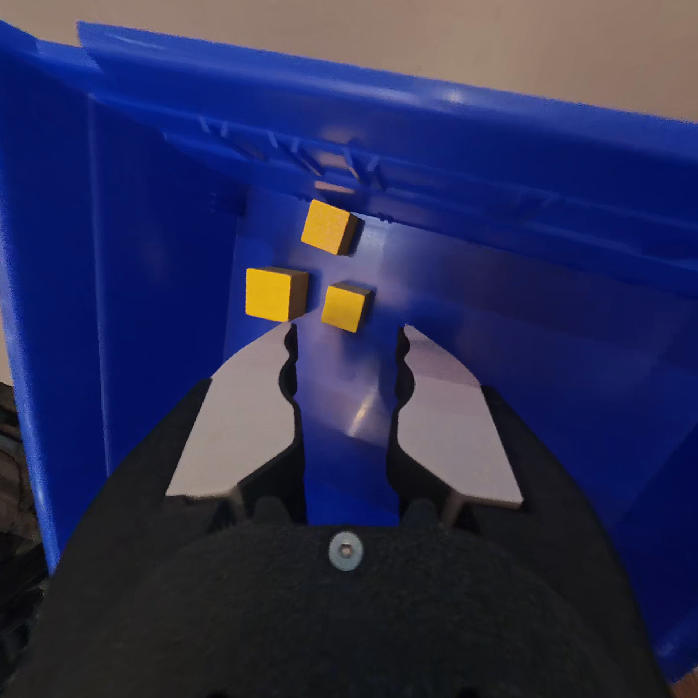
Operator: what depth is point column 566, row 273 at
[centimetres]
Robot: In camera coordinates, point column 566, row 273 has a depth of 13.9 cm.
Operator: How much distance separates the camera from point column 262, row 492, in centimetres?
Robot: From the viewpoint of this photo, point column 262, row 492 is 6.6 cm away.
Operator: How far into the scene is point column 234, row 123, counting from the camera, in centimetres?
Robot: Point column 234, row 123 sits 8.4 cm from the camera.
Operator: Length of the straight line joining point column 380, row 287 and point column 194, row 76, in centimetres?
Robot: The actual distance between point column 380, row 287 and point column 194, row 76 is close to 11.4 cm.
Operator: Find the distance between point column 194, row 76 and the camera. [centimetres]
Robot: In camera coordinates, point column 194, row 76 has a depth of 6.5 cm.
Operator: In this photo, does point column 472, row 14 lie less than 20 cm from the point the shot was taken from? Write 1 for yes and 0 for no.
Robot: 1
